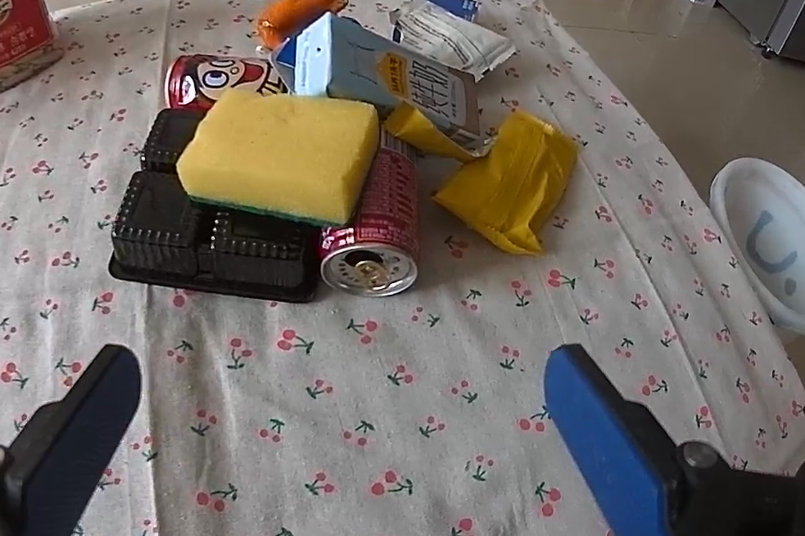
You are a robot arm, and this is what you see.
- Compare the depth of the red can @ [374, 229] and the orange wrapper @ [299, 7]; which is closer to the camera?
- Comparing how far the red can @ [374, 229] and the orange wrapper @ [299, 7] are from the camera, the nearer is the red can.
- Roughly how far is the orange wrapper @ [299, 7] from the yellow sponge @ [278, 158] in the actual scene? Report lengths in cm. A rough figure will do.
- The vector from the orange wrapper @ [299, 7] to the yellow sponge @ [278, 158] has a length of 15cm.
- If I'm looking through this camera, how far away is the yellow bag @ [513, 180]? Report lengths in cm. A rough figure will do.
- In this image, the depth of the yellow bag @ [513, 180] is roughly 29cm.
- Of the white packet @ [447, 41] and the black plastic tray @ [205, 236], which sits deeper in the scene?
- Given the white packet @ [447, 41] and the black plastic tray @ [205, 236], the farther one from the lens is the white packet.
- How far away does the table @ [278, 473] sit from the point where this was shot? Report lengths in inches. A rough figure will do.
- The distance between the lens and the table @ [278, 473] is 8in.
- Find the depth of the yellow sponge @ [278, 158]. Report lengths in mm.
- In camera coordinates, the yellow sponge @ [278, 158] has a depth of 228mm.
